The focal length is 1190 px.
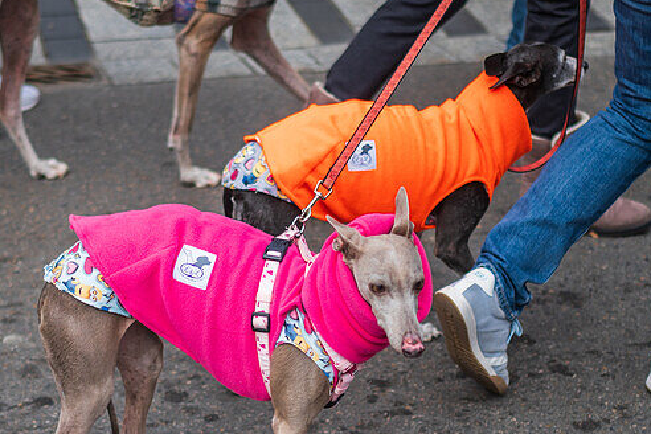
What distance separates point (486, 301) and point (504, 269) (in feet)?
0.33

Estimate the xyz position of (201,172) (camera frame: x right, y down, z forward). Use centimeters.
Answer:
(-46, -17, 444)

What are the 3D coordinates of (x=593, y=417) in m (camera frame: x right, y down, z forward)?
(0.72, 0.54, 3.23)

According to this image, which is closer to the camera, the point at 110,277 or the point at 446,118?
the point at 110,277

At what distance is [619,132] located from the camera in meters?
3.05

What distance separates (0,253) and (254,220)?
1154 millimetres

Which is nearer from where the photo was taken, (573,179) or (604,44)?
(573,179)

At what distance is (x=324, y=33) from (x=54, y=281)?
11.8ft

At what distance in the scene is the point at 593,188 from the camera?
3.09 meters

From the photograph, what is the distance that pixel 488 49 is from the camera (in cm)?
574

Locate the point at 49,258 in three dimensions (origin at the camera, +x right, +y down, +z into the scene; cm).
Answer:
(-92, 14, 396)

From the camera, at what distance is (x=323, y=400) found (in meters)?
2.57

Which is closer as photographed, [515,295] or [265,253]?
[265,253]

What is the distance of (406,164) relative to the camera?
328 centimetres

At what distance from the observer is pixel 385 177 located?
10.7 ft

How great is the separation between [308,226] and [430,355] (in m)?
0.83

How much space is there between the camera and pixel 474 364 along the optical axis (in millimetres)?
3166

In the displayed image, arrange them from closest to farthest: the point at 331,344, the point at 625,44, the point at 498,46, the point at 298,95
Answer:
the point at 331,344, the point at 625,44, the point at 298,95, the point at 498,46

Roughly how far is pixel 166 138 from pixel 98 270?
2.41 metres

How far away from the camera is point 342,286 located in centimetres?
242

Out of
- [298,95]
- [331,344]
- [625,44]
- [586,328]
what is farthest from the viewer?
[298,95]

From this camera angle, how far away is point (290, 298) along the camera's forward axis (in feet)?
8.22

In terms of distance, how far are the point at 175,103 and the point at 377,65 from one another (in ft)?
3.76
